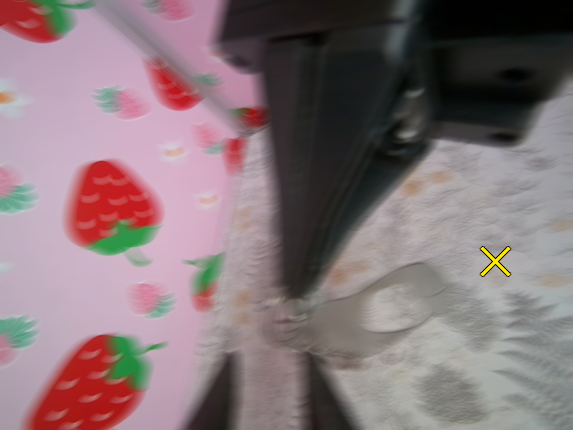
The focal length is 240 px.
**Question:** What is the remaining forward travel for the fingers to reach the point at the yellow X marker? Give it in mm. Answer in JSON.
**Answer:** {"estimate_mm": 176}

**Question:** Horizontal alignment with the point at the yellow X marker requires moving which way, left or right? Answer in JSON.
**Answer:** {"estimate": "right"}

